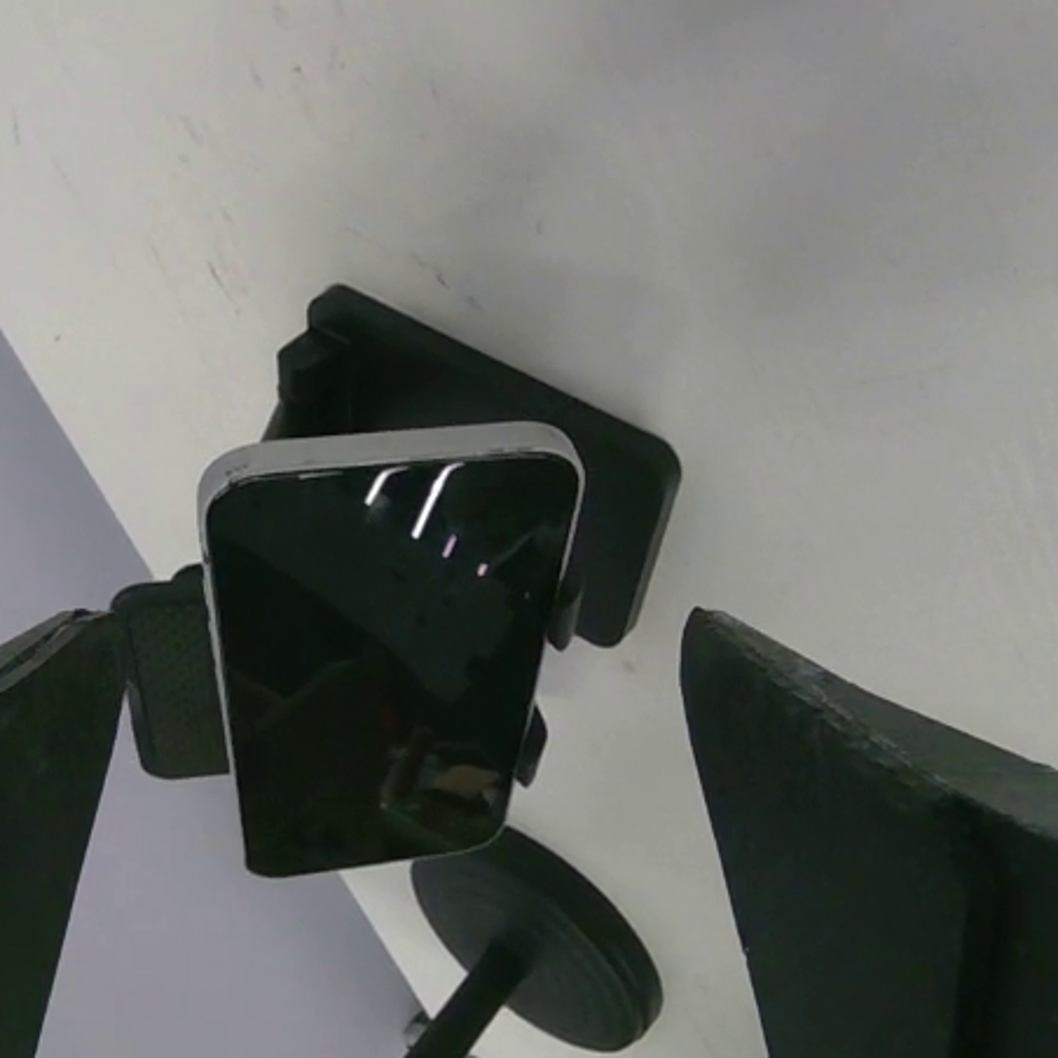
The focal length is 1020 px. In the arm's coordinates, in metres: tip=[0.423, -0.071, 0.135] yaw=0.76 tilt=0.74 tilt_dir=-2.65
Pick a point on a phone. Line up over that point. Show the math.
Phone: at (387, 637)
Going straight down, the gripper lands at: (752, 337)
Error right in the image: about -0.031 m
Error up in the image: about -0.049 m
Image right, in the arm's axes = (cos(yaw), sin(yaw)) = (cos(0.76), sin(0.76)) = (0.725, 0.689)
Image up, in the arm's axes = (-sin(yaw), cos(yaw)) = (-0.689, 0.725)
Move = error right * image right + error up * image up = -0.031 * (0.725, 0.689) + (-0.049) * (-0.689, 0.725) = (0.011, -0.057) m
Target = tip + move = (0.423, -0.071) + (0.011, -0.057) = (0.434, -0.128) m
Distance to move = sqrt(0.011^2 + (-0.057)^2) = 0.058 m
Lined up before moving (within 0.02 m)? 0.058 >= 0.02, so no
